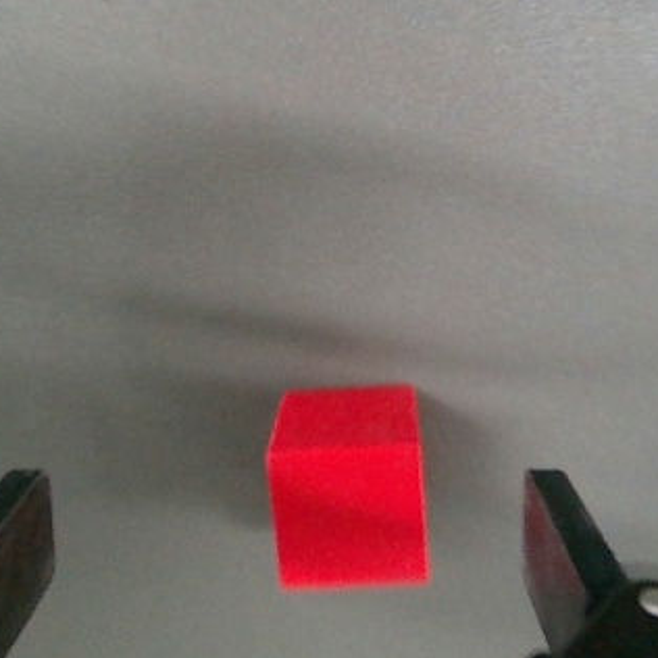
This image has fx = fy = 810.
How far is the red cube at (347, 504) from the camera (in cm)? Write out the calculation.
Real span ~ 4.9 cm
Edge pixels: (340, 387), (352, 587)
Span in the image = sqrt((352 - 340)**2 + (587 - 387)**2) = 200 px
Distance from the camera = focal length * real span / span in the image = 810 * 4.9 / 200 = 19.8 cm
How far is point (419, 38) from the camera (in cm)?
20.1
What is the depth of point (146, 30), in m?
0.203
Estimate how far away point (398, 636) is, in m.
0.229
